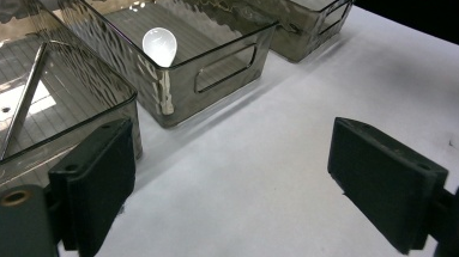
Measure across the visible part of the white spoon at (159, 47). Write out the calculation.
Actual size ≈ 4.1 cm
Edges: (143, 47), (176, 47)
Size in pixels = 176 − 143 = 33 px
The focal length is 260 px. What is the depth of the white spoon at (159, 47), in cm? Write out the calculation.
Depth = focal length × actual size ÷ size in pixels = 260 × 4.1 ÷ 33 = 32.3 cm
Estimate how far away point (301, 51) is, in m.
0.35
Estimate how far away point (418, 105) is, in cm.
32.4
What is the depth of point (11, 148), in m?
0.23
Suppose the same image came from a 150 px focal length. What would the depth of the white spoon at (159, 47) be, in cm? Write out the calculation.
Depth = focal length × actual size ÷ size in pixels = 150 × 4.1 ÷ 33 = 18.6 cm
